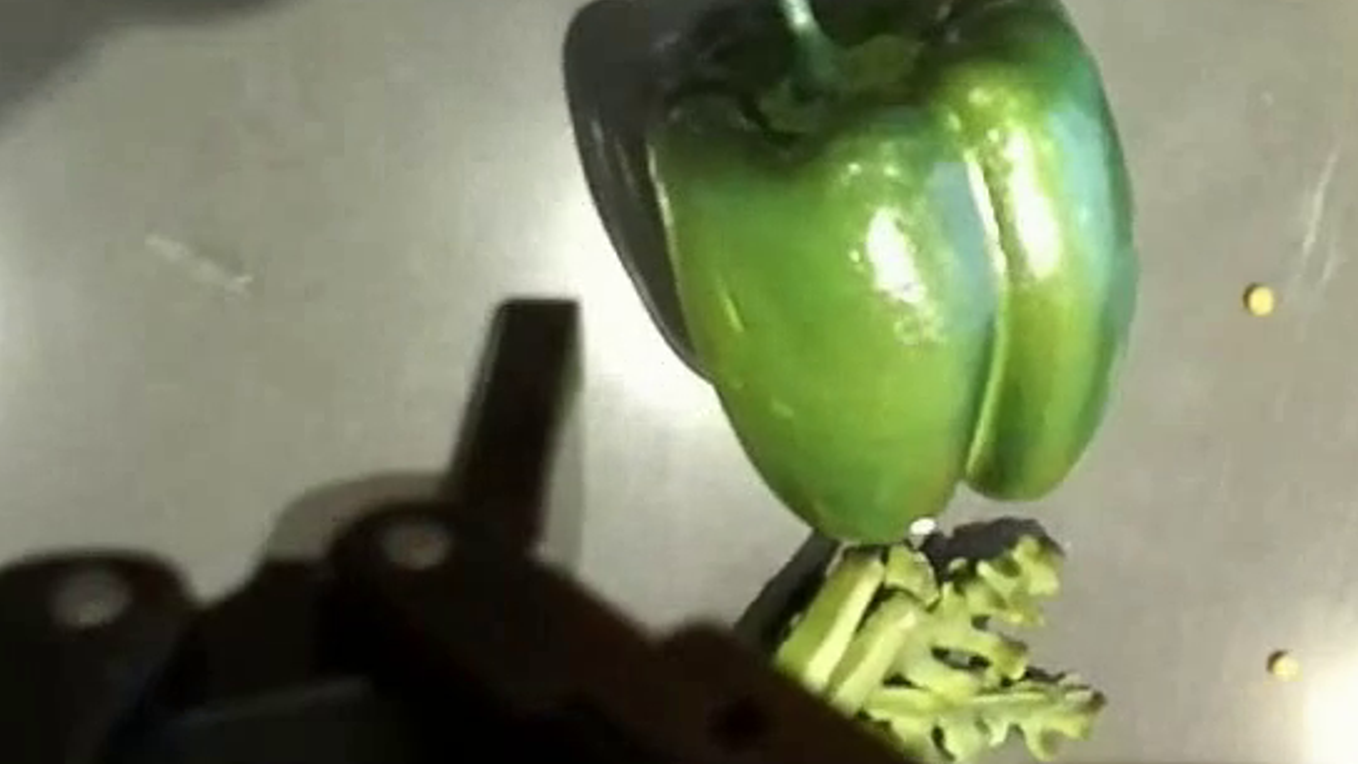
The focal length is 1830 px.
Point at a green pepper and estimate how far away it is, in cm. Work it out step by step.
Location: (882, 148)
Edges: (668, 242), (1117, 143)
Size in the image = √((1117 − 668)² + (242 − 143)²) = 460 px
Actual size ≈ 7.1 cm
Distance from the camera = focal length × actual size / size in the image = 1830 × 7.1 / 460 = 28.2 cm
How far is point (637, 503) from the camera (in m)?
0.35
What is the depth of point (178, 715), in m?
0.10
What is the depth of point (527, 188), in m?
0.34
